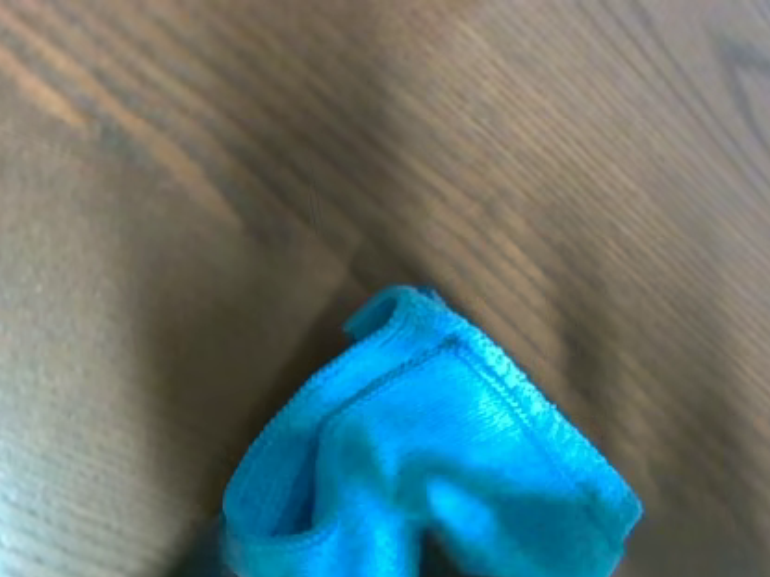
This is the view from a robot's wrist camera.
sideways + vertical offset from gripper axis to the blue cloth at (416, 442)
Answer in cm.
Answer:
Right: 3.8 cm, then down: 5.6 cm
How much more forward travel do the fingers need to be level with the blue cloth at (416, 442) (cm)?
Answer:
10.5 cm
